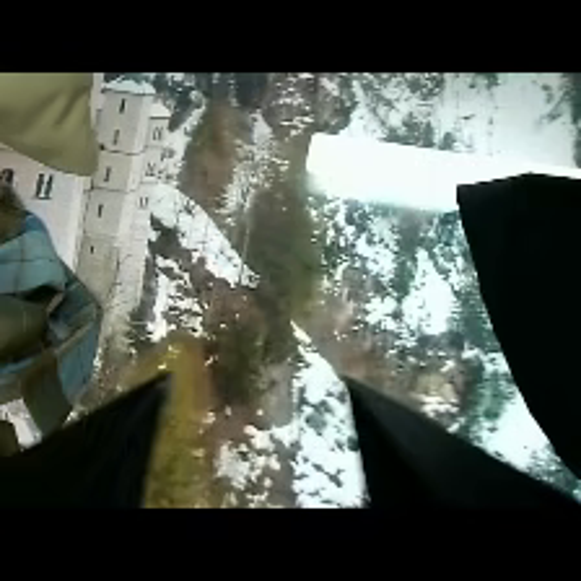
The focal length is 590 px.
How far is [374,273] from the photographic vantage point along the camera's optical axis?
0.43 metres

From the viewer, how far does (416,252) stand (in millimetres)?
427

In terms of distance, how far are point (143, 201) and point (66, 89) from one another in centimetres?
9.4

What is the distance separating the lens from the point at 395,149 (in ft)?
1.43

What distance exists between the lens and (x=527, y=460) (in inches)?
15.69

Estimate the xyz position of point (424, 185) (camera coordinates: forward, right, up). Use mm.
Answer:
(434, 125, 100)

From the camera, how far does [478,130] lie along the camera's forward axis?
435 mm

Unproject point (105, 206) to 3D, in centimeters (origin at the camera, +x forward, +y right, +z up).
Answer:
(46.1, -11.4, 9.0)

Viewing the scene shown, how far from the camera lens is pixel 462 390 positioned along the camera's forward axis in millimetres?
410

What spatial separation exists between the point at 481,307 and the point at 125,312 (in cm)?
25.9

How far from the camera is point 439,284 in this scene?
42.2 cm

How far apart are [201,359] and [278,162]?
160mm

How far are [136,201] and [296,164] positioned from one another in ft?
0.42

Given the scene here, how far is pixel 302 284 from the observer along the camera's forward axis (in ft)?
1.43

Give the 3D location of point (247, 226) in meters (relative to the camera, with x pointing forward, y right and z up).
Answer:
(0.448, -0.003, 0.072)

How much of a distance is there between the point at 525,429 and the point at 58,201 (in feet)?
1.24

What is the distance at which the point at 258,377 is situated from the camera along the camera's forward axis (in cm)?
43.2

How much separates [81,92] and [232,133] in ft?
0.38
